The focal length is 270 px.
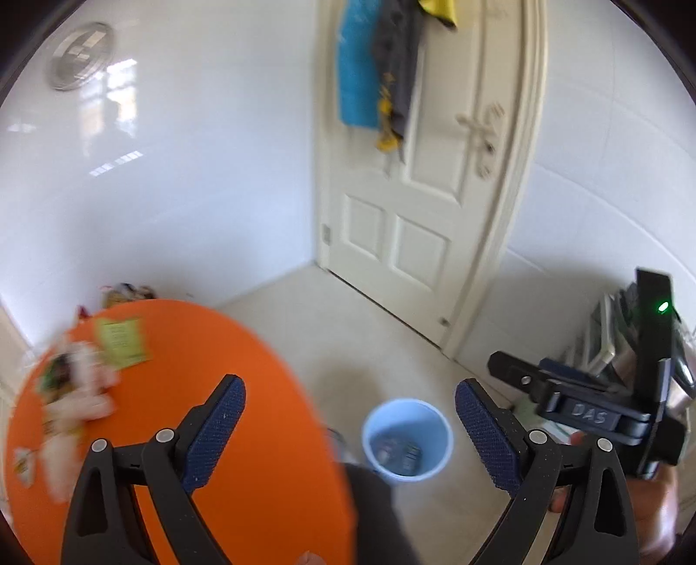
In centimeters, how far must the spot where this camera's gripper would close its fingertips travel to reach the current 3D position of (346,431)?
86.4

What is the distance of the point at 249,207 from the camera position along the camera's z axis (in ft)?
3.44

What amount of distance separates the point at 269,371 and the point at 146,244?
97.1 centimetres

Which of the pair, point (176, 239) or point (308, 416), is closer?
point (308, 416)

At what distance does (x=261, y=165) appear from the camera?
958 mm

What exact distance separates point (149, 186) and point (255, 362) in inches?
35.40

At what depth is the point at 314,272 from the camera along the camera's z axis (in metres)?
1.46

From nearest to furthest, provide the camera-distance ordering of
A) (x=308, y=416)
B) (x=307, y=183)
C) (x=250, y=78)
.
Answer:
(x=308, y=416) → (x=250, y=78) → (x=307, y=183)

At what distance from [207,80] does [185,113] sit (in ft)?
0.46

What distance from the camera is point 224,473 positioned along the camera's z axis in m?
0.20

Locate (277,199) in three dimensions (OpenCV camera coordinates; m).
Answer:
(-0.305, -0.408, 1.104)

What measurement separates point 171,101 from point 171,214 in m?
0.45

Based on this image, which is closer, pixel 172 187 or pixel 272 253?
pixel 172 187

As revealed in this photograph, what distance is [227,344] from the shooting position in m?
0.31

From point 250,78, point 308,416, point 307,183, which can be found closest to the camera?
point 308,416

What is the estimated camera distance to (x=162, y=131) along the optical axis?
0.65 m

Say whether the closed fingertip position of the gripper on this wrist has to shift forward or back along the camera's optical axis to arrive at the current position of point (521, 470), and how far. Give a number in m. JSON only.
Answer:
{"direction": "back", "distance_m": 0.073}

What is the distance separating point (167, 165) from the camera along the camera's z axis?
0.74 m

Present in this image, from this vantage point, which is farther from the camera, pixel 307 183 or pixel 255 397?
pixel 307 183

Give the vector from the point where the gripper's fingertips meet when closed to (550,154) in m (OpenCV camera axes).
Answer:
(0.678, -0.497, 0.492)

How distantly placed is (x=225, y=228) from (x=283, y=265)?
1.273ft

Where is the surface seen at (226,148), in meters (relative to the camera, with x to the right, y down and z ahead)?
(-0.452, -0.539, 0.832)

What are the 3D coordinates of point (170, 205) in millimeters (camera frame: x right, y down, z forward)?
(-681, -336, 837)

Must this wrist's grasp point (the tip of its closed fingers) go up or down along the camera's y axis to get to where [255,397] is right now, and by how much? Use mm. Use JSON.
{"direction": "down", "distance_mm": 77}

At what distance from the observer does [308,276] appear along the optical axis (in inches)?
56.59

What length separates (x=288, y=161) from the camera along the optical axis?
100.9 cm

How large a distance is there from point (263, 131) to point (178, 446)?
3.543 feet
